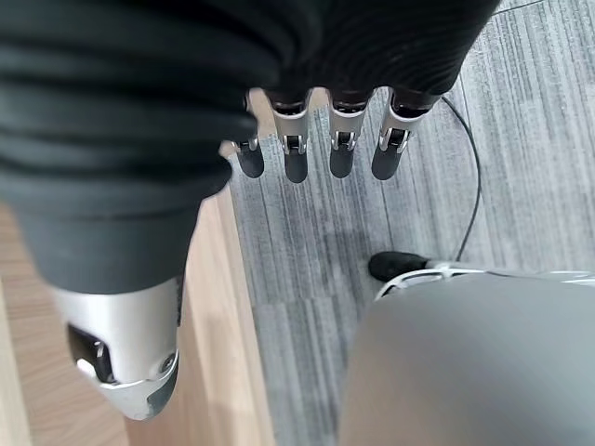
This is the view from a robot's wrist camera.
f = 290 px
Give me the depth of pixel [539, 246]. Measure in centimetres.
53.5

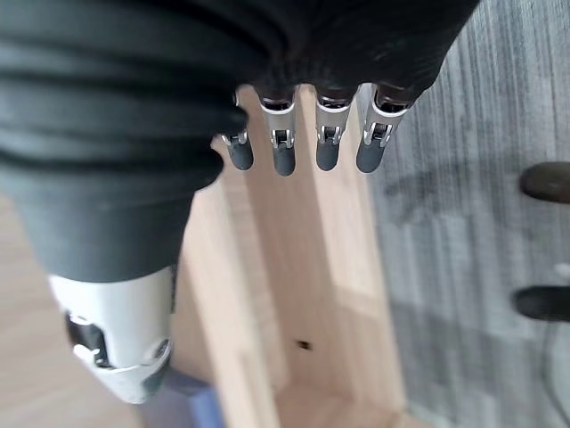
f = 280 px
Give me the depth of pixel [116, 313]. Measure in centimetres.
7.1

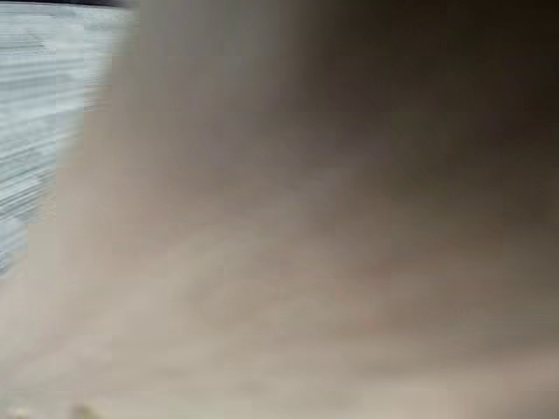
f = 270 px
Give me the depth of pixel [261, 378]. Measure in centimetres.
8.3

